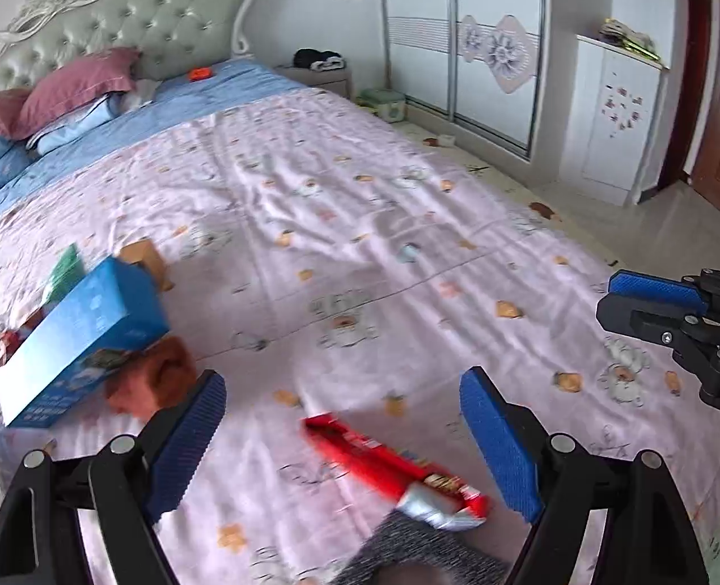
- Which is the more distant of pixel [117, 415] and pixel [367, 26]?
- Pixel [367, 26].
- What's the depth of pixel [464, 16] in this frame?
- 49.0 inches.
- Is distance camera to pixel [316, 423] smaller than 10 inches?
- Yes.
- Is pixel [529, 104] less than 31 inches away from where the picture was taken?
- No.
- depth of pixel [542, 471]
- 2.7 inches.
- What's the camera depth reading for pixel [238, 543]?
- 5.8 inches.
- Measure how far pixel [238, 543] and pixel [117, 415] are from each other.
- 5.3 inches.
